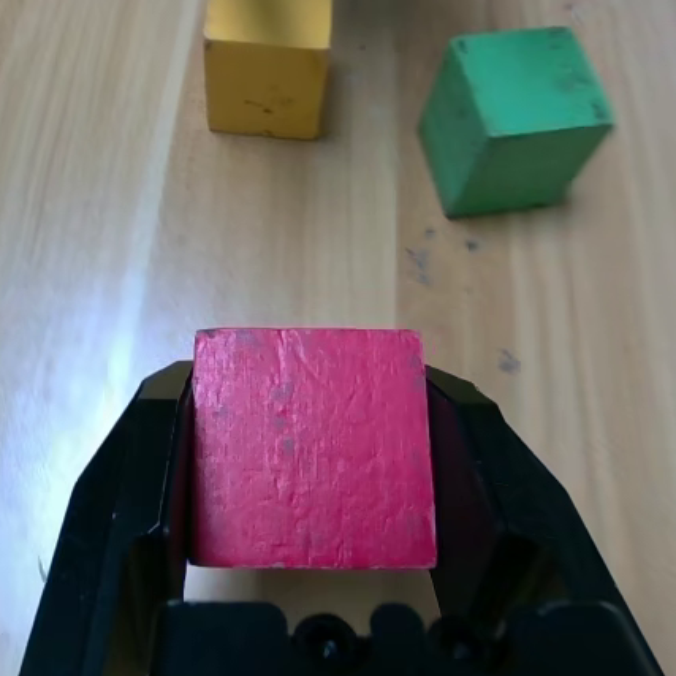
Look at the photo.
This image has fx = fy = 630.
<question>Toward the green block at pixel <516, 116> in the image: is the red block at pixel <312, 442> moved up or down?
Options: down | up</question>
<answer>up</answer>
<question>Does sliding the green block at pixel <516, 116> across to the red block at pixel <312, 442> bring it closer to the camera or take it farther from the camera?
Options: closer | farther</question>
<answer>closer</answer>
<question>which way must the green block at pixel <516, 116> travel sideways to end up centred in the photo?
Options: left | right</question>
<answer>left</answer>
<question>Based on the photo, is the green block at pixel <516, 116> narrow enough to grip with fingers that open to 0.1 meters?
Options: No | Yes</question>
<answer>Yes</answer>
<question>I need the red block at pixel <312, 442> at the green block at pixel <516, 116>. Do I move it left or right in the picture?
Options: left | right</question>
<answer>right</answer>
